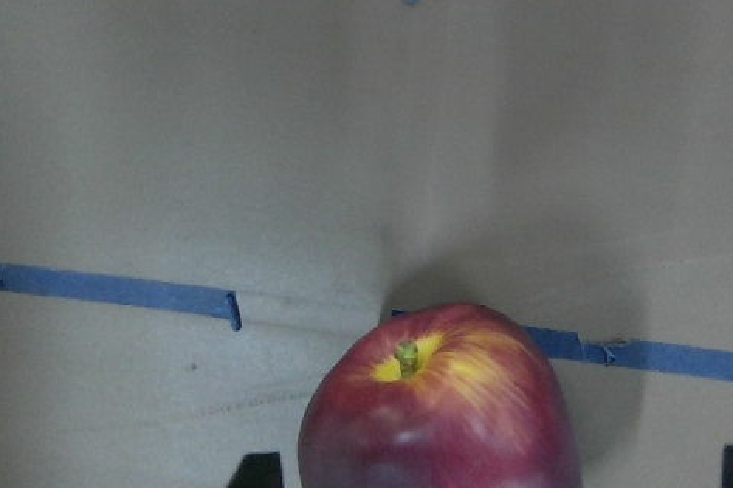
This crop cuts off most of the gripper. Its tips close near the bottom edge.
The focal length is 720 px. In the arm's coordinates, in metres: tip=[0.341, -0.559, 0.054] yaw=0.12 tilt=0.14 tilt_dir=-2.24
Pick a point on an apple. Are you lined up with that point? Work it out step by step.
Apple: at (439, 462)
Spot straight below the gripper: (500, 440)
Error right in the image ≈ -0.014 m
Error up in the image ≈ -0.004 m
Image right, in the arm's axes = (cos(yaw), sin(yaw)) = (cos(0.12), sin(0.12)) = (0.993, 0.120)
Image up, in the arm's axes = (-sin(yaw), cos(yaw)) = (-0.120, 0.993)
Move = error right × image right + error up × image up = -0.014 × (0.993, 0.120) + (-0.004) × (-0.120, 0.993) = (-0.013, -0.006) m
Goal = tip + move = (0.341, -0.559) + (-0.013, -0.006) = (0.328, -0.565) m
Distance to move = √((-0.013)² + (-0.006)²) = 0.014 m
Lined up (within 0.02 m)? 0.014 < 0.02, so yes
